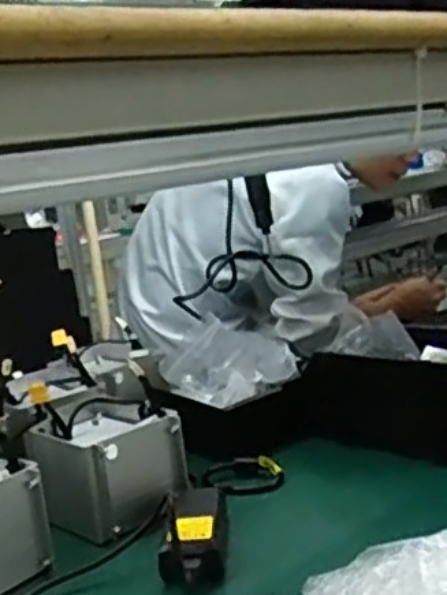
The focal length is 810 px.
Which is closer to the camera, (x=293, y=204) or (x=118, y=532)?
(x=118, y=532)

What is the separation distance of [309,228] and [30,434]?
2.159 ft

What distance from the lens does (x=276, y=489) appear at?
0.90 metres

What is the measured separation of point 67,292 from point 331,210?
0.69 metres

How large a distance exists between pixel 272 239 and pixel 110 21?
98.1 cm

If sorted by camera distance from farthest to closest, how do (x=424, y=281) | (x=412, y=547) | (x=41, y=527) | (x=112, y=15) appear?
1. (x=424, y=281)
2. (x=41, y=527)
3. (x=412, y=547)
4. (x=112, y=15)

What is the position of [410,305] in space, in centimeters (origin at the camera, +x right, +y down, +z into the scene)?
(36.5, 1.6, 163.8)

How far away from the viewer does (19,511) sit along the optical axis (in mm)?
745

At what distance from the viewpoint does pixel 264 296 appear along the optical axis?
1.58 m

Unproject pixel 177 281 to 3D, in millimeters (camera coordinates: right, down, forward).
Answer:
(-85, -28, 1473)

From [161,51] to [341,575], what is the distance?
0.45 metres

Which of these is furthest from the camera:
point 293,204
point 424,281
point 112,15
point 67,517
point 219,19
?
point 424,281

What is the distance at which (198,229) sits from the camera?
4.774 ft

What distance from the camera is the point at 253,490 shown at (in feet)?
3.02

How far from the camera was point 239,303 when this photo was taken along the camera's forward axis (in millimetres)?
1601

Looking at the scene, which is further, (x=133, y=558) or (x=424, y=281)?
(x=424, y=281)

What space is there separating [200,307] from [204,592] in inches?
31.51

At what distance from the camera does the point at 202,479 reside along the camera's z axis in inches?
36.97

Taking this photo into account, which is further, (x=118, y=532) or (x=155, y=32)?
(x=118, y=532)

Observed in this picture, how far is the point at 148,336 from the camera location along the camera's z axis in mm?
1528

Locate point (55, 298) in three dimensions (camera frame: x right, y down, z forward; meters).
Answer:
(-0.371, 0.002, 1.769)

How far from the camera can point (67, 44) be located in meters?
0.39

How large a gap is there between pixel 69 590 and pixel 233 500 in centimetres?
21.6
